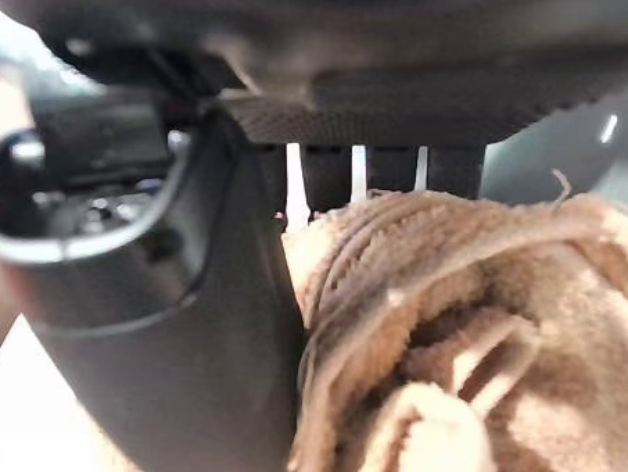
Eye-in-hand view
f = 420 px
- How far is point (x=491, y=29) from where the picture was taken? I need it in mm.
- approx. 48mm
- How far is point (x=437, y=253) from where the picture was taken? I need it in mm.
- approx. 69mm
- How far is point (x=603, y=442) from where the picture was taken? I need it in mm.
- approx. 73mm
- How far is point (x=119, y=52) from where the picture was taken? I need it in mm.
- approx. 54mm
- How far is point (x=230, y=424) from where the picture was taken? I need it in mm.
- approx. 66mm
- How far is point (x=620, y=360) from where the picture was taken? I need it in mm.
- approx. 70mm
